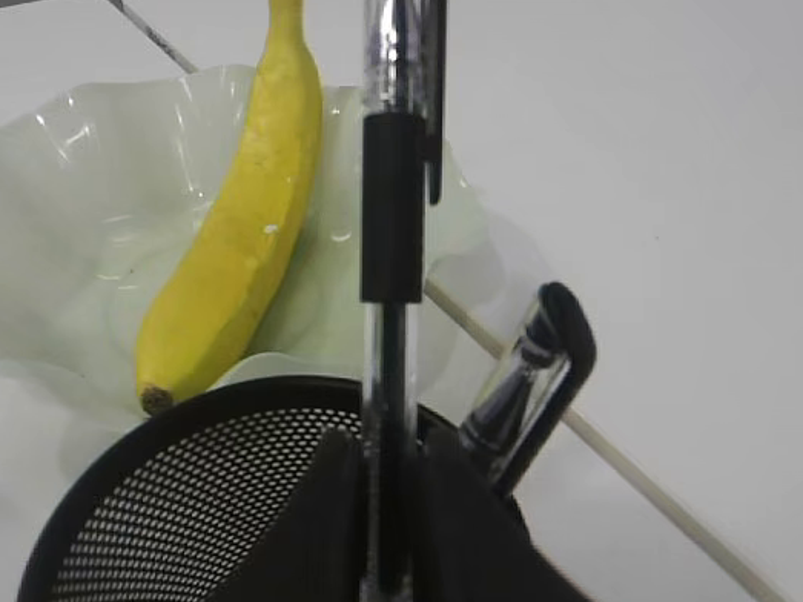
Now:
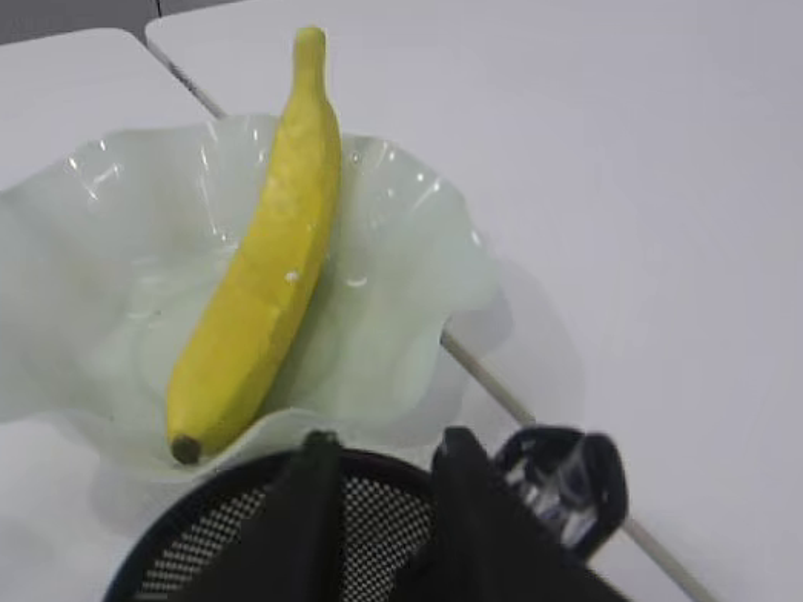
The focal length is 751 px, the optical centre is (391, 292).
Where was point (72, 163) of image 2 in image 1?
[40, 119]
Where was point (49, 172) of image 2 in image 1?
[14, 127]
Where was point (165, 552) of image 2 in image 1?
[115, 490]
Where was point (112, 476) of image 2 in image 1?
[83, 436]
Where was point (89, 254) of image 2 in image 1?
[58, 211]
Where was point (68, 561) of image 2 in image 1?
[34, 522]
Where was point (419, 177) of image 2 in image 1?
hidden
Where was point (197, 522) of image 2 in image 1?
[152, 456]
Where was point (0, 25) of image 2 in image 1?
out of view
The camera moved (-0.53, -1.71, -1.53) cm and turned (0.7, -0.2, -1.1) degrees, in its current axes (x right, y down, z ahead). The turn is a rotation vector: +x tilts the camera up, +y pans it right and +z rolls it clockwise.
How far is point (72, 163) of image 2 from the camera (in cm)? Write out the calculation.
Same point in image 1: (40, 119)
Lens distortion: small
Corrected for the turn = (40, 119) rotated by (-0.7, 0.2, 1.1) degrees = (47, 122)
Disparity in y = 122 - 163 = -41 px
Pixels from centre = 122 - 292 = -170 px
Depth = (focal length * move down - pixels from centre * move ahead) / disparity = (751 * (-1.71) - (-170) * (-1.53)) / (-41) = (-1284.21 - 260.1) / (-41) = -1544.31 / (-41) = 37.7 cm
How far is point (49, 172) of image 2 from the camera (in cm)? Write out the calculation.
Same point in image 1: (14, 127)
Lens distortion: small
Corrected for the turn = (14, 127) rotated by (-0.7, 0.2, 1.1) degrees = (21, 130)
Disparity in y = 130 - 172 = -42 px
Pixels from centre = 130 - 292 = -162 px
Depth = (focal length * move down - pixels from centre * move ahead) / disparity = (751 * (-1.71) - (-162) * (-1.53)) / (-42) = (-1284.21 - 247.86) / (-42) = -1532.07 / (-42) = 36.5 cm
